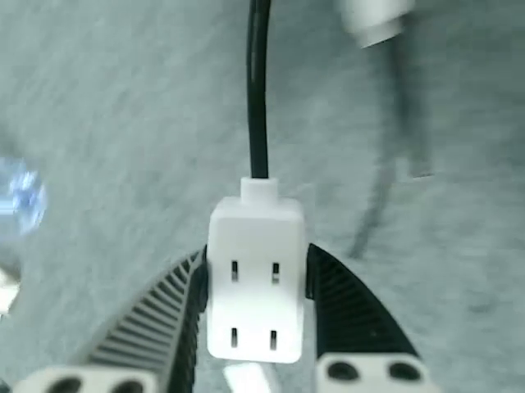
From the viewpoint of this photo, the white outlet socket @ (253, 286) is 0.115 metres away.
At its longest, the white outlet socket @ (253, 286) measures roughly 0.059 metres.
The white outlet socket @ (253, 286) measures 0.030 metres across.
